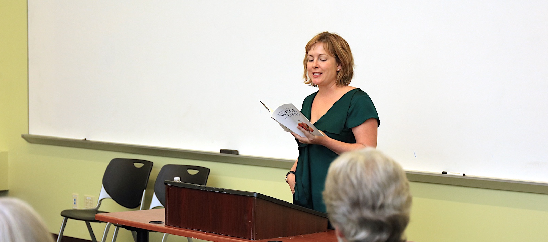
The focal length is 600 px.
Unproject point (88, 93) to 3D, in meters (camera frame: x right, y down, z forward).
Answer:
(-1.53, -0.23, 4.92)

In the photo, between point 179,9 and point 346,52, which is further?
point 179,9

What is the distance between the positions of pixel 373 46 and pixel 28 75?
11.0 feet

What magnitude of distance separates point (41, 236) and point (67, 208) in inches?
174

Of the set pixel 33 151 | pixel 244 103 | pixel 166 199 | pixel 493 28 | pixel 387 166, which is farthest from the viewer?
pixel 33 151

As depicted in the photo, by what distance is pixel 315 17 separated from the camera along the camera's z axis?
369cm

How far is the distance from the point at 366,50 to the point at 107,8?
2.31 metres

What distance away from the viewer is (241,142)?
13.3 ft

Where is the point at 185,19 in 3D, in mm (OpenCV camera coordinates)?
(-633, -727, 4297)

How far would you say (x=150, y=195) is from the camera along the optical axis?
4.59m

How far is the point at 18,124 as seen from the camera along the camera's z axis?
544 cm

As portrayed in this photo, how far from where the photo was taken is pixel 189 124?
4.31 m

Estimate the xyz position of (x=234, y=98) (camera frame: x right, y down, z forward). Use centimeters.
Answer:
(-27, -15, 406)

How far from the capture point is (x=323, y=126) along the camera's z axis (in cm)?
255

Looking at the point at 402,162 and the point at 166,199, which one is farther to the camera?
the point at 402,162

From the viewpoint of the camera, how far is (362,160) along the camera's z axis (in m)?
1.28

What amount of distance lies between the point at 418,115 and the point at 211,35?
5.29 ft

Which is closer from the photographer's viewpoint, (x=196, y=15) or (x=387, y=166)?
(x=387, y=166)

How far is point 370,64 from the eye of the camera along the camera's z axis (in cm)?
349

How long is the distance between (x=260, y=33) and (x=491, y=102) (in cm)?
155

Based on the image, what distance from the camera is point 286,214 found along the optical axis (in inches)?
90.0

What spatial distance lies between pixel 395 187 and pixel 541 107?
78.8 inches

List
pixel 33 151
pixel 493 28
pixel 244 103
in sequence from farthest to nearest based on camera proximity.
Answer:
pixel 33 151 > pixel 244 103 > pixel 493 28
